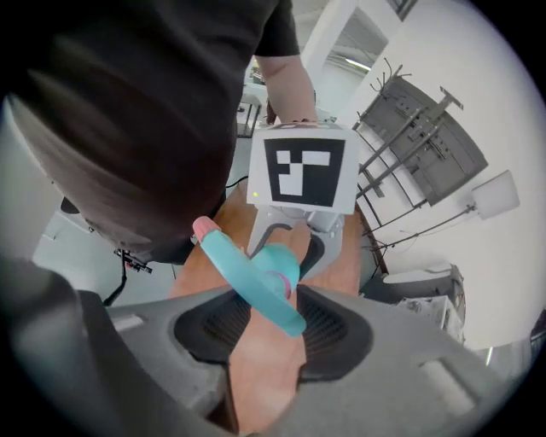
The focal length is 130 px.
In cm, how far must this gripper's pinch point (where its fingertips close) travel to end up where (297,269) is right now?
8.6

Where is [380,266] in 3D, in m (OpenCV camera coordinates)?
(1.366, 0.607, 1.325)

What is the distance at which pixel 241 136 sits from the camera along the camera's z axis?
1.85m

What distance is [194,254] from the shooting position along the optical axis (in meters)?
0.32

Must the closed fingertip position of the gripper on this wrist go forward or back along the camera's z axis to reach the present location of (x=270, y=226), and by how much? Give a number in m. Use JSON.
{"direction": "forward", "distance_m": 0.061}

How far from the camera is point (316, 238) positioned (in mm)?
154

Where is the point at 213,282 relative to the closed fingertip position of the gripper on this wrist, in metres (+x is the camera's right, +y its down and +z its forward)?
(-0.152, 0.114, 0.194)

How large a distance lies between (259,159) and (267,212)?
0.08 m

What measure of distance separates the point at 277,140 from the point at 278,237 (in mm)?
375

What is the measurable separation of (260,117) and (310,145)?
2834mm

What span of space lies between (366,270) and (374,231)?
18.69 inches

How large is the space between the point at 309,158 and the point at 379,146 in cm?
165.5

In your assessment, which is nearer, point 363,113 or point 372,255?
point 363,113

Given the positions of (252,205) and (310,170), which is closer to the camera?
(310,170)

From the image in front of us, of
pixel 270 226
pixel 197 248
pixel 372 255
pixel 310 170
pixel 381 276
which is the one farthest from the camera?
pixel 372 255

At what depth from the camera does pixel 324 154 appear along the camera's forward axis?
72mm

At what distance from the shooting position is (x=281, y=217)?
15.3cm

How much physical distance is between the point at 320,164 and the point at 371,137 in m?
1.72

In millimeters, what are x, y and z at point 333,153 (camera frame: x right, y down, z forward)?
(36, -40, 70)

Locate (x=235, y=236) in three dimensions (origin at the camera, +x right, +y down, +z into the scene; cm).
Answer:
(-11.5, 5.3, 37.8)

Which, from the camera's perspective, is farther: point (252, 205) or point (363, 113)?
point (363, 113)

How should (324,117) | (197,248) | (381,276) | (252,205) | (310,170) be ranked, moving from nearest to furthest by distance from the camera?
(310,170), (197,248), (252,205), (381,276), (324,117)

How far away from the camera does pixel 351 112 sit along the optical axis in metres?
1.33

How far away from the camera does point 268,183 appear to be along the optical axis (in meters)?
0.10

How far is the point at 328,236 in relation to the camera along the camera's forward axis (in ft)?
0.47

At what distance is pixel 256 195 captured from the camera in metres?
0.11

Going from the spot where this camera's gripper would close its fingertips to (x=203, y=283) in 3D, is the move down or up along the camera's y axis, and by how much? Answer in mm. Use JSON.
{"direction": "down", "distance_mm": 114}
